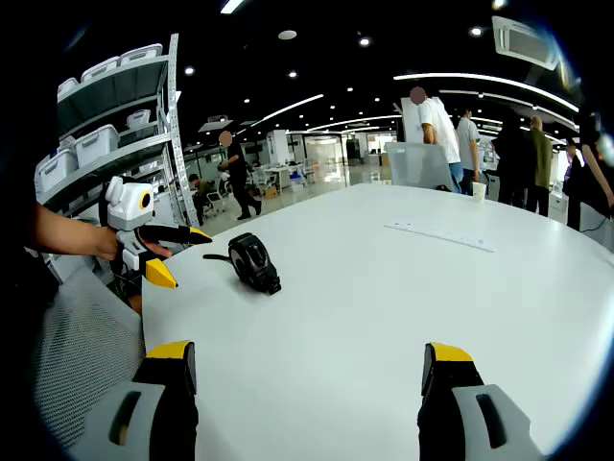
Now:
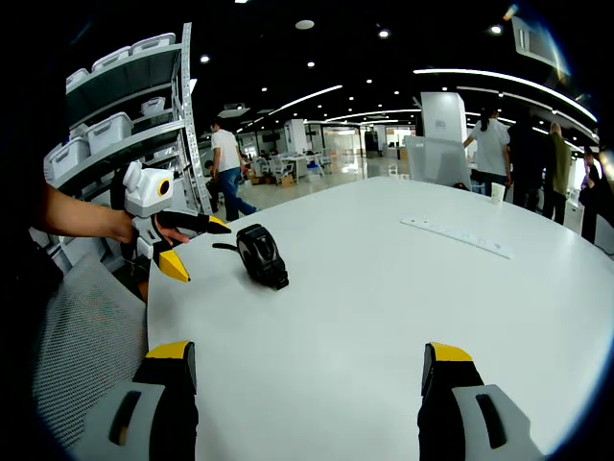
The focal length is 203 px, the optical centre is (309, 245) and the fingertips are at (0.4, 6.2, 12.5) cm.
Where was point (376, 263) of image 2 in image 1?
[364, 265]
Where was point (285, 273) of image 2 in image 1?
[277, 278]
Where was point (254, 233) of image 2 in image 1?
[246, 242]
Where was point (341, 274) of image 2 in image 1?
[331, 277]
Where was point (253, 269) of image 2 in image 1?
[246, 276]
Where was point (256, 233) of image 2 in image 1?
[248, 242]
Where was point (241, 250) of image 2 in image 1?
[233, 258]
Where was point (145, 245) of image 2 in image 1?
[130, 256]
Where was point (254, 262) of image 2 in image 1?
[247, 269]
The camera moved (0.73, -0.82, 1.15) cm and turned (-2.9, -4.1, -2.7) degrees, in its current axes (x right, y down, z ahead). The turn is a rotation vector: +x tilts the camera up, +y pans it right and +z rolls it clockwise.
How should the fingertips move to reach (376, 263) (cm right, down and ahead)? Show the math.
Same point in image 1: (364, 265)
Lens distortion: small
With the camera's turn undone = (364, 265) rotated by (2.9, 4.1, 2.7) degrees = (379, 258)
Disparity in y = 258 - 263 = -5 px, too small to triangulate
Depth ≈ 32.3 cm
Right of the camera ≈ 11.0 cm
Down from the camera ≈ 3.0 cm
From the fingertips = (right, down, depth) - fingertips = (11.0, 3.0, 32.3) - (0.4, 6.2, 12.5) = (10.6, -3.2, 19.8) cm
Between the fingers? no
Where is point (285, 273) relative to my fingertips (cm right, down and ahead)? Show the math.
Same point in image 1: (277, 278)
Lens distortion: small
With the camera's turn undone = (277, 278) rotated by (2.9, 4.1, 2.7) degrees = (291, 266)
Disparity in y = 266 - 273 = -7 px, too small to triangulate
Depth ≈ 30.7 cm
Right of the camera ≈ -3.8 cm
Down from the camera ≈ 4.2 cm
From the fingertips = (right, down, depth) - fingertips = (-3.8, 4.2, 30.7) - (0.4, 6.2, 12.5) = (-4.2, -2.0, 18.2) cm
Between the fingers? no
